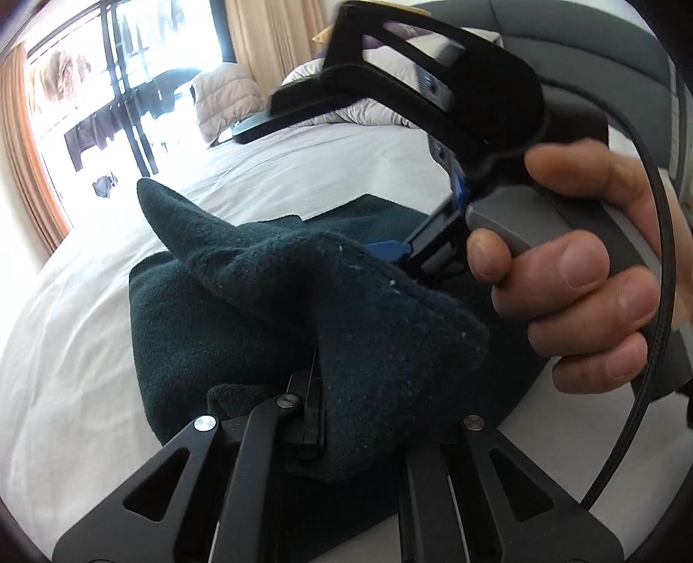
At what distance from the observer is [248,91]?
185.9 centimetres

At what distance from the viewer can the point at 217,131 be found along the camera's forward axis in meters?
1.894

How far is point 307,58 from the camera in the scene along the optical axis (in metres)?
2.056

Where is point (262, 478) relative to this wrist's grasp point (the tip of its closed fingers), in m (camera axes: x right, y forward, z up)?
(-0.017, -0.085, -0.008)

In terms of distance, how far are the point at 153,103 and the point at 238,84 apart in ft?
3.337

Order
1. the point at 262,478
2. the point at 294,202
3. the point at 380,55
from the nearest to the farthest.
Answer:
the point at 262,478
the point at 294,202
the point at 380,55

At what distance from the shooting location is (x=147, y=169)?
2.217m

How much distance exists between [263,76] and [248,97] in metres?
0.398

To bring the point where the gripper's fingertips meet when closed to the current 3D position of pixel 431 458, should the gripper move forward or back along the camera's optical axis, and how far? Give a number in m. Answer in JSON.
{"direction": "back", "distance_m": 0.078}

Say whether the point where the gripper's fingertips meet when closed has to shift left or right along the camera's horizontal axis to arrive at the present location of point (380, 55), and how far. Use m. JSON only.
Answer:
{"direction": "right", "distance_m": 0.148}

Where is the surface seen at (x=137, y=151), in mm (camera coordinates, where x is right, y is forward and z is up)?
(-2176, 2022, 1408)

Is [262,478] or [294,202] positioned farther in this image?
[294,202]

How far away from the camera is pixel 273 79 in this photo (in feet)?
6.699

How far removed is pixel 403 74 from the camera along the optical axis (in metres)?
0.675

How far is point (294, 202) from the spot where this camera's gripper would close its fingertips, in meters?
0.372

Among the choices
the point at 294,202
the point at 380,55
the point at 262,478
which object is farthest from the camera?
the point at 380,55

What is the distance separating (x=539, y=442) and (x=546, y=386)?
0.155 ft

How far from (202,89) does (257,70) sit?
611 mm

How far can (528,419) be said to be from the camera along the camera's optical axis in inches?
5.41

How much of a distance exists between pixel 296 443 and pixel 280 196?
47.8 cm

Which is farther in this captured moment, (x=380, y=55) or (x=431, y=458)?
(x=380, y=55)

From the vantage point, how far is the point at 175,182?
840mm

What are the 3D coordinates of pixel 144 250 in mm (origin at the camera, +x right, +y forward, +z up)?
(-373, 416, 61)

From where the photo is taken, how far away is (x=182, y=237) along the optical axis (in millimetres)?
138

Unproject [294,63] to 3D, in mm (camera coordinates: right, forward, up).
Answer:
(-457, 2040, 2237)

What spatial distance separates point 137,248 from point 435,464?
0.593 meters
